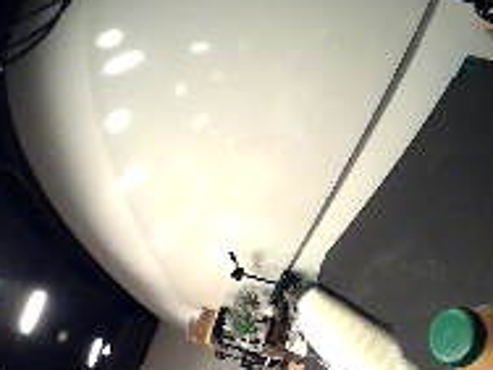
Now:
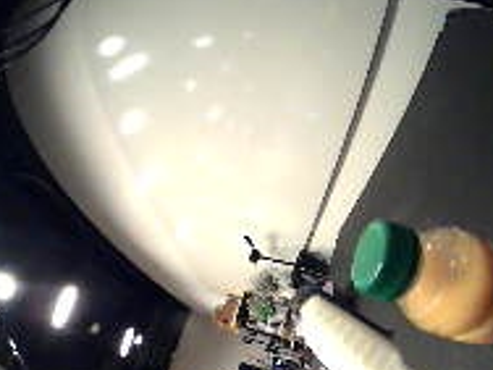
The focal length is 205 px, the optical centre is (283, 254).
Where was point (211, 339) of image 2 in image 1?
[181, 354]
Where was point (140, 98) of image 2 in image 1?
[134, 97]
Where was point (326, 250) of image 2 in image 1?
[312, 270]
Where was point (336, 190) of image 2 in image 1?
[331, 211]
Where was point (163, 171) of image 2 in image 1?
[148, 178]
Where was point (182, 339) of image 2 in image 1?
[150, 352]
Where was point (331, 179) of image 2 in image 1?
[327, 199]
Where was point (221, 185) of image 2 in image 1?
[209, 197]
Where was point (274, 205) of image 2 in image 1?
[262, 223]
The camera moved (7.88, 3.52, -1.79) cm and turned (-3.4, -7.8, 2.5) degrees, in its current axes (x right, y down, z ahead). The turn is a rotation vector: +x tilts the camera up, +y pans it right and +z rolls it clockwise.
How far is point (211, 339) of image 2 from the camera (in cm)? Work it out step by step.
Same point in image 1: (181, 354)
Lens distortion: too large to triangulate
Depth by eye ≈ 498.3 cm
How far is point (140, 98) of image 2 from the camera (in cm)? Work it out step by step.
Same point in image 1: (134, 97)
Lens distortion: too large to triangulate
Depth by eye ≈ 67.4 cm
